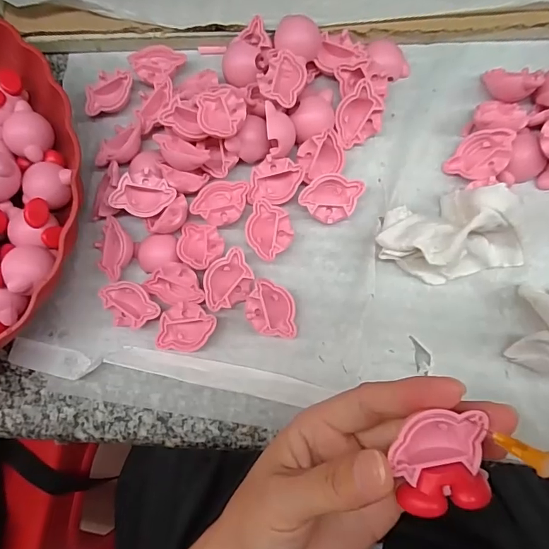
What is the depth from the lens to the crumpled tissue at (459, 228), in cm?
23.2
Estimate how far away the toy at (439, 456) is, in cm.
15.0
